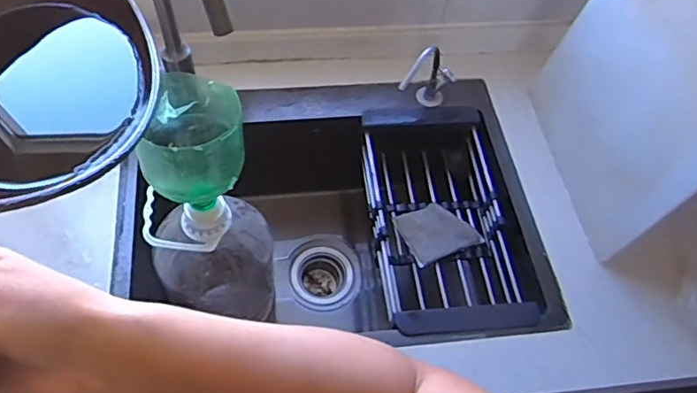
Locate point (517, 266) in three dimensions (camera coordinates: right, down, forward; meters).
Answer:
(0.240, 0.100, 0.828)

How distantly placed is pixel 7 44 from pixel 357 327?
739mm

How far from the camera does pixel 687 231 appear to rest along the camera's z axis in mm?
778

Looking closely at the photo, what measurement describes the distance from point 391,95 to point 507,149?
202 millimetres

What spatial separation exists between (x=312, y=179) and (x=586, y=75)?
757 millimetres

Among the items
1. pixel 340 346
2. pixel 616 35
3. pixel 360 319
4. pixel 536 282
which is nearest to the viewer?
pixel 340 346

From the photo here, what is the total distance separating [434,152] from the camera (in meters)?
0.97

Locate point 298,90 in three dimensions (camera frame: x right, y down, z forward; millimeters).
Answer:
(-82, -172, 926)

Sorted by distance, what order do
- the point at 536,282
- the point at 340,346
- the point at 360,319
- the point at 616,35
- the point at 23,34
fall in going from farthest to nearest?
the point at 360,319 > the point at 536,282 > the point at 616,35 > the point at 23,34 > the point at 340,346

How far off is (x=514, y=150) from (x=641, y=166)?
0.23 metres

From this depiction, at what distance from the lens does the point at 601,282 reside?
778 millimetres

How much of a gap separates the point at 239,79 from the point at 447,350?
54.3 centimetres

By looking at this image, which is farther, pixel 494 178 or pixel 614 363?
pixel 494 178

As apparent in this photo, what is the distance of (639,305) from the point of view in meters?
0.76

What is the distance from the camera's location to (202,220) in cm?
64.9

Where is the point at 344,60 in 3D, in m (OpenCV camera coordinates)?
(-0.007, -0.227, 0.956)

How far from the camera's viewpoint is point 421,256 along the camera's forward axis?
2.870 ft

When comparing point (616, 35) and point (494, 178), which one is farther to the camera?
point (494, 178)

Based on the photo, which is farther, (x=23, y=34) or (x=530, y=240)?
(x=530, y=240)

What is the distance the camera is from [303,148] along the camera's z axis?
136.6cm

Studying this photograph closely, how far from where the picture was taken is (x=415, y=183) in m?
0.96

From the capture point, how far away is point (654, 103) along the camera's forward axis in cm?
67.3

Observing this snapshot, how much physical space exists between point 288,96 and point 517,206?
393 millimetres
